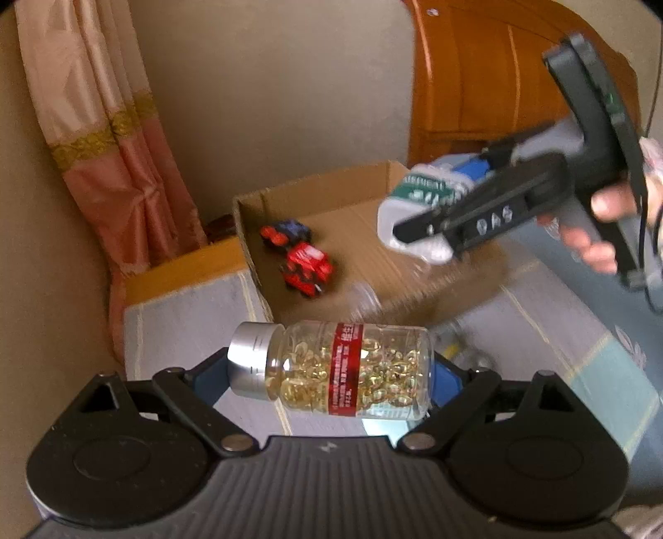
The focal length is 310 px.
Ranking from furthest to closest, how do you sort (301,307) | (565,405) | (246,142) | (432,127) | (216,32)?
1. (246,142)
2. (432,127)
3. (216,32)
4. (301,307)
5. (565,405)

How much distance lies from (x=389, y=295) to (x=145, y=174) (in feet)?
1.659

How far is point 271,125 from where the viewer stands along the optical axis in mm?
813

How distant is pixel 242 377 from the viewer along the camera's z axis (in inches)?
4.74

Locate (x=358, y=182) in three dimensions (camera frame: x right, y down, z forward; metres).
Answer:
(0.046, -0.145, 0.453)

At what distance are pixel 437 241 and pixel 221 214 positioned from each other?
0.897 meters

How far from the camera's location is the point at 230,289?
0.369 metres

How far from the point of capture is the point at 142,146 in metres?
0.500

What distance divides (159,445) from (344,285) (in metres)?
0.305

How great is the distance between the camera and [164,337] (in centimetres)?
32.1

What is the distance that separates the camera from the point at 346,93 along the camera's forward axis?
810 mm

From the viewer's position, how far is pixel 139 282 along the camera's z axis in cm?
39.0

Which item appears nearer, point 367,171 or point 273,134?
point 367,171

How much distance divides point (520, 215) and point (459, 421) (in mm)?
124

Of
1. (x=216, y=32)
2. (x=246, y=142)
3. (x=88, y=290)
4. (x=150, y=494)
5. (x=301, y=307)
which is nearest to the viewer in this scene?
(x=150, y=494)

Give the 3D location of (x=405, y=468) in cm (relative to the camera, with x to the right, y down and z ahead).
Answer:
(1.5, 3.6, 5.0)

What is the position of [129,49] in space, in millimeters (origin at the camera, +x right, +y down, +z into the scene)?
(-394, -455, 385)

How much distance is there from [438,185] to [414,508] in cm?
23.2

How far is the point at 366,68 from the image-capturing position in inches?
30.07

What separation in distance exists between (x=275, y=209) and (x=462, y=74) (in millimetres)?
699

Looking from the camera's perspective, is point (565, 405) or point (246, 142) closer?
point (565, 405)

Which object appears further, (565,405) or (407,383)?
(407,383)

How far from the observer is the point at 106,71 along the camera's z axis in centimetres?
32.0
